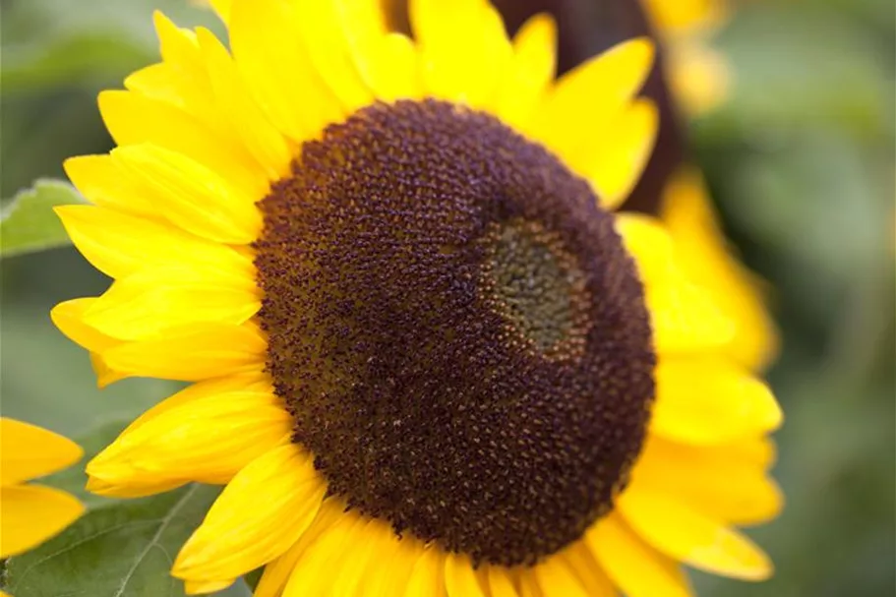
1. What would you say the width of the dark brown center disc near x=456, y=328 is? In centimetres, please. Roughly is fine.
10
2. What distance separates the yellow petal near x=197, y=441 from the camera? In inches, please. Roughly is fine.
15
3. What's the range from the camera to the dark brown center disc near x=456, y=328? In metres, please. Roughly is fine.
0.41
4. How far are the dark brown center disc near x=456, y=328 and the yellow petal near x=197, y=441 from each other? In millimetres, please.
59
